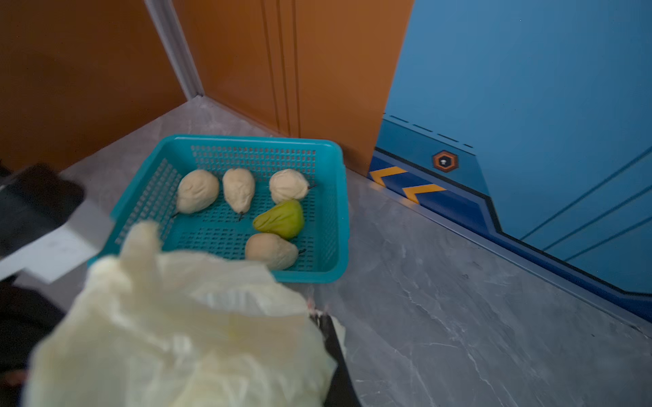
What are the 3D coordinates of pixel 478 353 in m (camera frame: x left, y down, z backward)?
(-0.245, 0.222, -0.351)

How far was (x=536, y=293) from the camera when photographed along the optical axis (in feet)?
1.338

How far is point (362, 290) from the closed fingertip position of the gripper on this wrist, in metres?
0.329

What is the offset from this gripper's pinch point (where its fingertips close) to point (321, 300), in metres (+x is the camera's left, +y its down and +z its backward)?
(-0.003, 0.110, -0.292)

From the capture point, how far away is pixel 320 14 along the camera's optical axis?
15.22 inches

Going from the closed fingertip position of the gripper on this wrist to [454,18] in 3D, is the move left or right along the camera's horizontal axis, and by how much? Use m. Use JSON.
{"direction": "right", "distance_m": 0.180}

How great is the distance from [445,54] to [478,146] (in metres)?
0.151

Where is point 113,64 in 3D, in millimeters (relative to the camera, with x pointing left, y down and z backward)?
(501, -304, -555)

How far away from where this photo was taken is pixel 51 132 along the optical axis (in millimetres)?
514

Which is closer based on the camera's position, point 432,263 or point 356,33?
point 356,33

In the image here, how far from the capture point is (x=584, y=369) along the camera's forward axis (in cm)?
34.5

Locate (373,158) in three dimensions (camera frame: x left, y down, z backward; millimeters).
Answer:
(-126, -87, -527)

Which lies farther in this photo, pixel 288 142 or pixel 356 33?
pixel 288 142

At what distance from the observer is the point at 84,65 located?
0.515 m

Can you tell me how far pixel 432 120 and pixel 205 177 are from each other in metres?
0.437

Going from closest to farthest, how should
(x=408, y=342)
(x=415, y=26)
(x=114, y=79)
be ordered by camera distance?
(x=415, y=26), (x=408, y=342), (x=114, y=79)

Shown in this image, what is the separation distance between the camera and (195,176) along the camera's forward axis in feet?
1.468

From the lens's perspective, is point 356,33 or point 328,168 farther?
point 328,168

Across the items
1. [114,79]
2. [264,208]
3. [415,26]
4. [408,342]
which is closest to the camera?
[415,26]

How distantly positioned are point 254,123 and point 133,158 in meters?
0.310

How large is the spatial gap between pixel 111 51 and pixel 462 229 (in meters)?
0.888

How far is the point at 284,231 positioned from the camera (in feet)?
1.356

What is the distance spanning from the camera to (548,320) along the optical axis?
1.256 ft

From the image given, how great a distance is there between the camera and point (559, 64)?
278mm

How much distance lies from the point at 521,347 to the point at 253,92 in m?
0.731

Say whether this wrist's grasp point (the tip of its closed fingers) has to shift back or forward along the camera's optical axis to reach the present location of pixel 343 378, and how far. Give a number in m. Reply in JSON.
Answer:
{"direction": "back", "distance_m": 0.031}

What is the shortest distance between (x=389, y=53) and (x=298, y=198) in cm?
28.2
